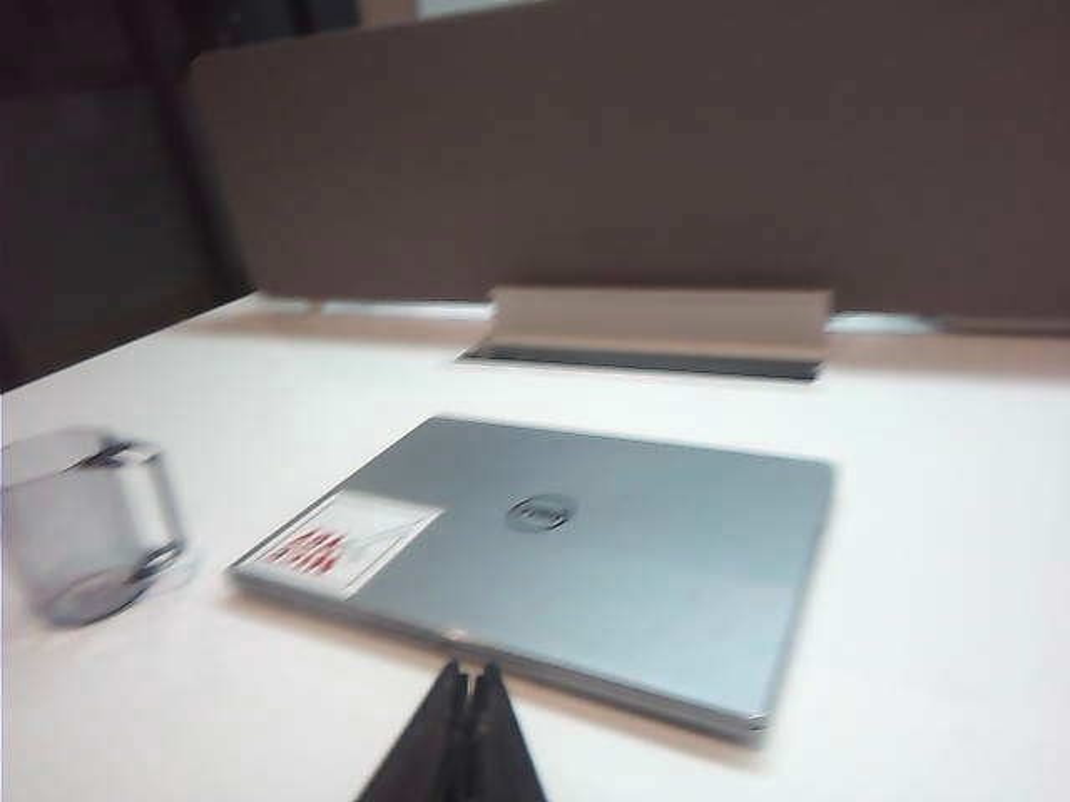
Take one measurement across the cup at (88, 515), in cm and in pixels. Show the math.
True size ≈ 11.9 cm
Opposite edges: (65, 430), (116, 612)
Apparent size = √((116 - 65)² + (612 - 430)²) = 189 px
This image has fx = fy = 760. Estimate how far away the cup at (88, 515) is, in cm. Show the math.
Distance from the camera = focal length × true size / apparent size = 760 × 11.9 / 189 = 47.9 cm
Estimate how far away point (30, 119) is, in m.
2.29
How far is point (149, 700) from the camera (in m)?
0.40
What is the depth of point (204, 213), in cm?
275.2
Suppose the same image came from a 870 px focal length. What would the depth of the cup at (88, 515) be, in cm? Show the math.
Distance from the camera = focal length × true size / apparent size = 870 × 11.9 / 189 = 54.8 cm
